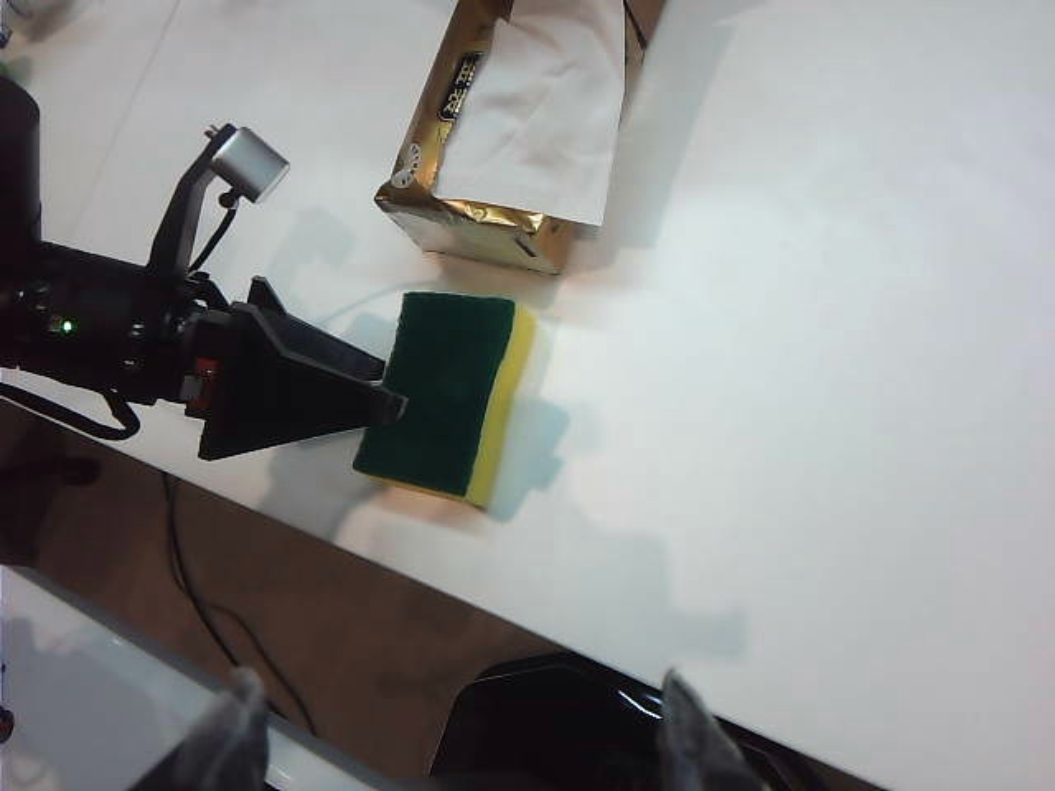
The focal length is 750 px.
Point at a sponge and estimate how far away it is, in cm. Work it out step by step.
Location: (444, 396)
Opposite edges: (419, 488), (475, 297)
Size in the image = √((475 − 419)² + (488 − 297)²) = 199 px
Actual size ≈ 10.2 cm
Depth = focal length × actual size ÷ size in the image = 750 × 10.2 ÷ 199 = 38.4 cm
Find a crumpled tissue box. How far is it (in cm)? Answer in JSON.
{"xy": [510, 140], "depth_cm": 37.1}
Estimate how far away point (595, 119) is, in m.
0.364
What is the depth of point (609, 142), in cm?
36.6
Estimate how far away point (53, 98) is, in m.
0.692
